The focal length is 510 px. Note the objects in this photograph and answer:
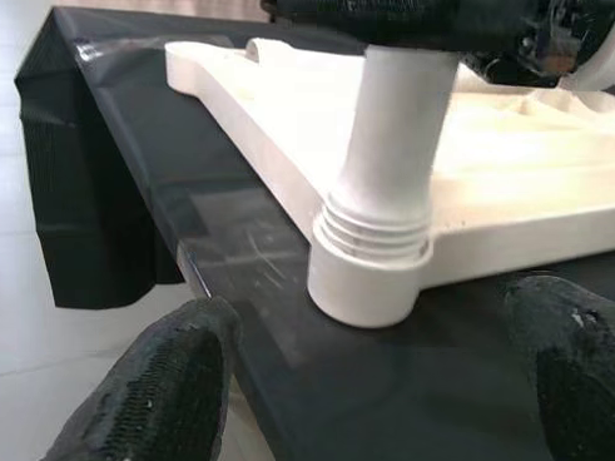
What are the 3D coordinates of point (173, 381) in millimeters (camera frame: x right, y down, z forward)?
(-19, 22, 73)

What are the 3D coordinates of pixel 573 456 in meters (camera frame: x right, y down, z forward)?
(0.040, 0.034, 0.071)

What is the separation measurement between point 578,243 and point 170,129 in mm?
276

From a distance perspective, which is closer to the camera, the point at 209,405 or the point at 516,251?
the point at 209,405

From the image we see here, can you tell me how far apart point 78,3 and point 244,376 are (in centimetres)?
117.6

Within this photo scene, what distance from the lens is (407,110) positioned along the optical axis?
6.39 inches

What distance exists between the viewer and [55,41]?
2.077 feet

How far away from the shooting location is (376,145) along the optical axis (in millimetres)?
176

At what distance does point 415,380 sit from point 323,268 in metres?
0.059

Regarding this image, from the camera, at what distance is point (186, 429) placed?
0.072 m

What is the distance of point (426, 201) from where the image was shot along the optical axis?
19.3 centimetres

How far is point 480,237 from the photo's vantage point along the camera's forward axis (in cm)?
23.4

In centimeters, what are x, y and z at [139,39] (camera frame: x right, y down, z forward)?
(-17.0, -19.3, 52.8)

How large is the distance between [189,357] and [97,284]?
2.692ft

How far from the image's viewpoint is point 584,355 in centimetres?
6.9

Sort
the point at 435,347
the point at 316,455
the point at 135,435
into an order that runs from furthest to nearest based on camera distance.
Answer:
the point at 435,347 → the point at 316,455 → the point at 135,435

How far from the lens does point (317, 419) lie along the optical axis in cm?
18.1

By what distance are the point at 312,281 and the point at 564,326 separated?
15.2 centimetres

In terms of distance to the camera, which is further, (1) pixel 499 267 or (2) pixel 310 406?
(1) pixel 499 267

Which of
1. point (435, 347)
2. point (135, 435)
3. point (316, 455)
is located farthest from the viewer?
point (435, 347)

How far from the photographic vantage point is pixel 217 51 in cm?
40.9

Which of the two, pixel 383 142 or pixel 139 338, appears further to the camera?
pixel 383 142

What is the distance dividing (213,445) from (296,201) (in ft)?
0.628
